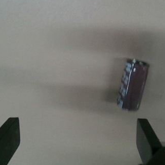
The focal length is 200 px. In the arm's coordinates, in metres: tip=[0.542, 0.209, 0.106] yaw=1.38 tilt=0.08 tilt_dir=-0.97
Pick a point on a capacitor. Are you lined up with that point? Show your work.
Capacitor: pixel (132, 84)
Spot straight below the gripper: (87, 86)
Offset right in the picture ≈ 0.058 m
Offset up in the picture ≈ 0.011 m
Picture right, in the arm's axes = (cos(yaw), sin(yaw)) = (cos(1.38), sin(1.38)) = (0.190, 0.982)
Picture up, in the arm's axes = (-sin(yaw), cos(yaw)) = (-0.982, 0.190)
Move = offset right × picture right + offset up × picture up = 0.058 × (0.190, 0.982) + 0.011 × (-0.982, 0.190) = (0.000, 0.059) m
New position = tip + move = (0.542, 0.209) + (0.000, 0.059) = (0.542, 0.268) m
Distance to move = √(0.000² + 0.059²) = 0.059 m
Lined up (within 0.02 m)? 0.059 ≥ 0.02, so no
